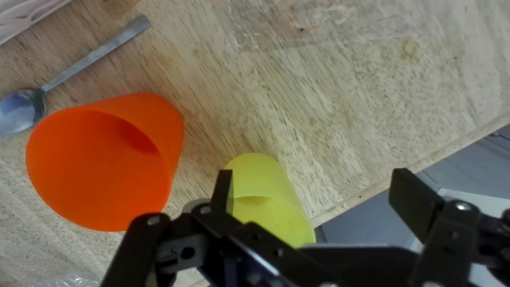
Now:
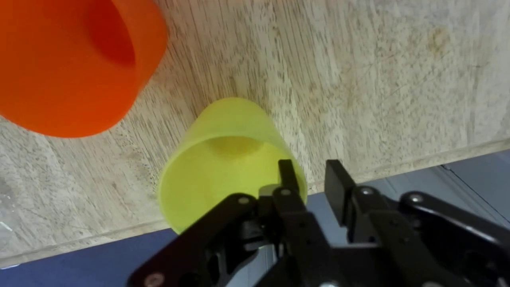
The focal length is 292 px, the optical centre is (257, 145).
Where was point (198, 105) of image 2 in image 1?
[222, 165]
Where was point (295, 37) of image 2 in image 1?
[284, 87]
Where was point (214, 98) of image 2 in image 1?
[233, 155]
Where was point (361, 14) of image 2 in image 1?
[332, 52]
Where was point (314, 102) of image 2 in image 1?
[319, 133]
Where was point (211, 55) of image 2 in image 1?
[221, 123]
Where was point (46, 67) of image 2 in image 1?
[102, 178]
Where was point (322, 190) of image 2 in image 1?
[353, 205]
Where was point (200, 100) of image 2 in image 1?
[222, 161]
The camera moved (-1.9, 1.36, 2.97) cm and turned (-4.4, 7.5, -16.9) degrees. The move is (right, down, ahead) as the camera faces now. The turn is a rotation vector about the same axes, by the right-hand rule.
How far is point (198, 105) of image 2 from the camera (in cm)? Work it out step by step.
Same point in image 1: (222, 165)
Lens distortion: small
With the camera's turn undone = (222, 165) rotated by (4.4, -7.5, 16.9) degrees = (182, 126)
Parallax in y = 126 - 105 = 21 px
Pixels from centre = 126 - 145 = -19 px
Depth = (focal length * move down - pixels from centre * move ahead) / parallax = (292 * 1.36 - (-19) * 2.97) / 21 = (397.12 - (-56.43)) / 21 = 453.55 / 21 = 21.6 cm
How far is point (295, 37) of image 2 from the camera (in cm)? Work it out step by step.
Same point in image 1: (284, 87)
Lens distortion: small
With the camera's turn undone = (284, 87) rotated by (4.4, -7.5, 16.9) degrees = (266, 69)
Parallax in y = 69 - 37 = 32 px
Pixels from centre = 69 - 145 = -76 px
Depth = (focal length * move down - pixels from centre * move ahead) / parallax = (292 * 1.36 - (-76) * 2.97) / 32 = (397.12 - (-225.72)) / 32 = 622.84 / 32 = 19.5 cm
